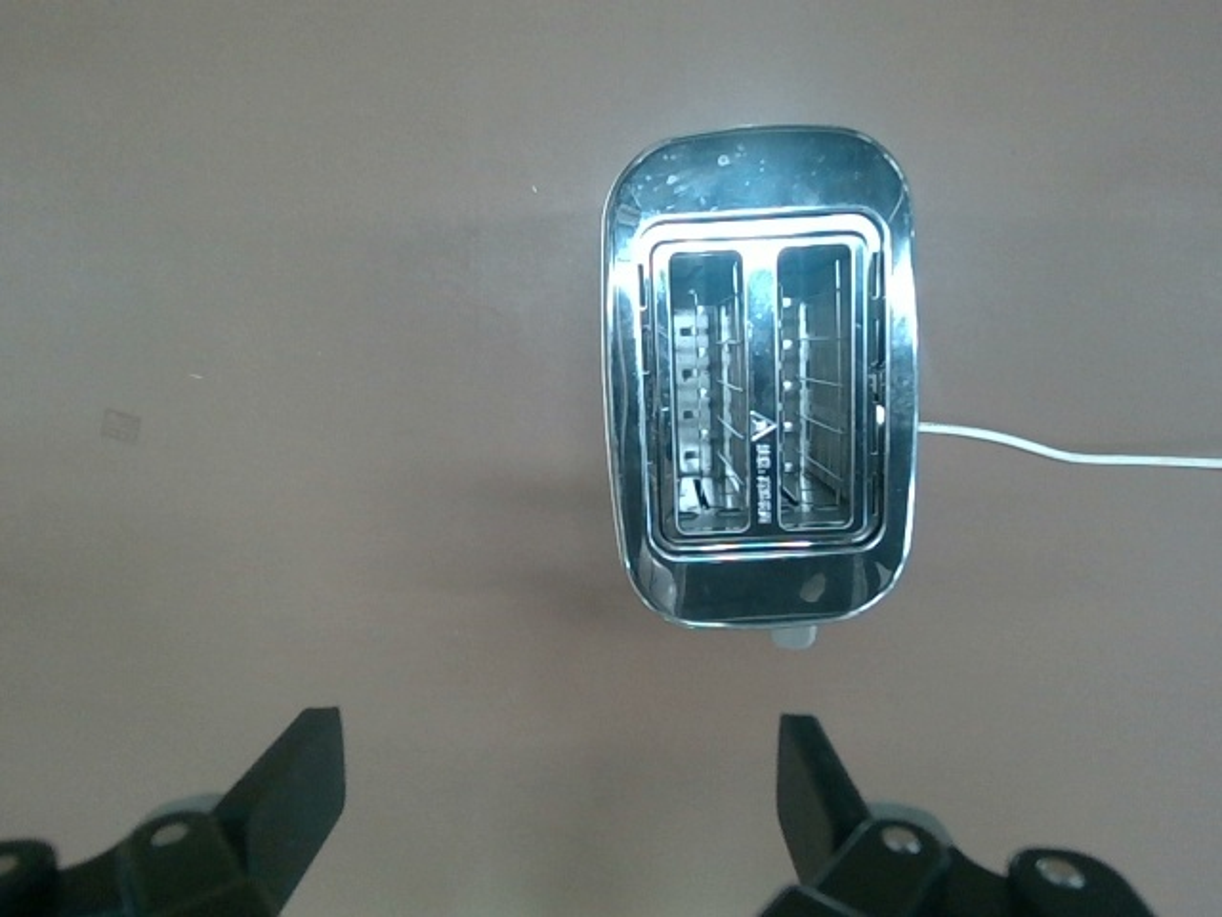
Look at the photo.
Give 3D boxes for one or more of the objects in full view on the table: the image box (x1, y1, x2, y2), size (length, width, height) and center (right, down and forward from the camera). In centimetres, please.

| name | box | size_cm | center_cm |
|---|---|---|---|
| silver metal toaster | [603, 126, 916, 629] | [24.1, 15.1, 18.3] | [7.6, -4.7, 45.1] |

